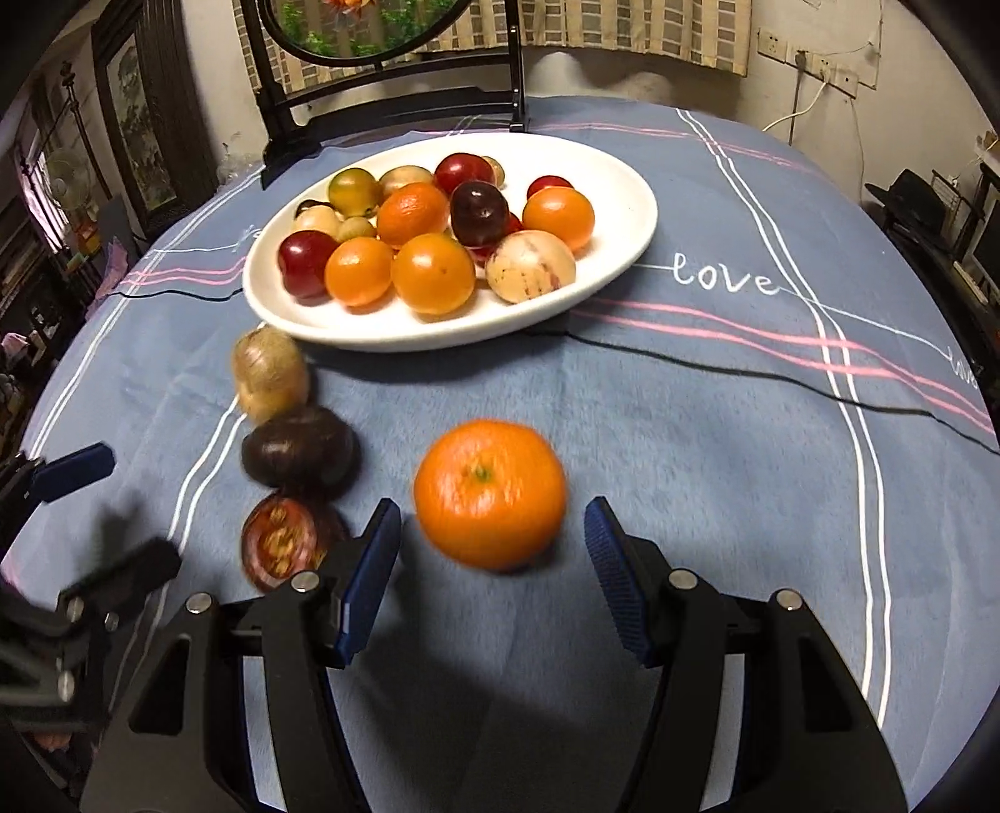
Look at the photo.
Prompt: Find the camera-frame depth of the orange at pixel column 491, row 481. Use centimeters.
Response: 9.8 centimeters

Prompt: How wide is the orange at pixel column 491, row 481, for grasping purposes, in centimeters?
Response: 4.3 centimeters

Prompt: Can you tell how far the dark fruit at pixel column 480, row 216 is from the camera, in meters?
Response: 0.150 meters

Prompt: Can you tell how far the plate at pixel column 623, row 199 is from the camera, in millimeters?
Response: 204 millimeters

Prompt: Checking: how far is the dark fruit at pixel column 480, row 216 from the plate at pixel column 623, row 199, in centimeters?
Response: 11.2 centimeters

